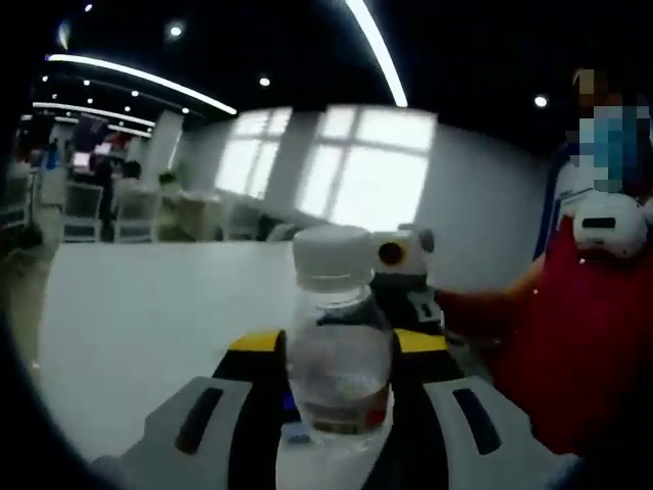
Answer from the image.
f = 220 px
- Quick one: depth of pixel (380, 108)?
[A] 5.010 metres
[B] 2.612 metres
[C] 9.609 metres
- B
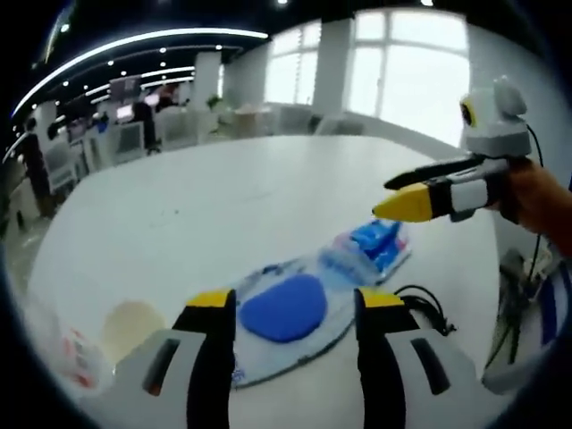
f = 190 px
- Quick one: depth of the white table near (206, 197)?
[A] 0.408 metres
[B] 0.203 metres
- A
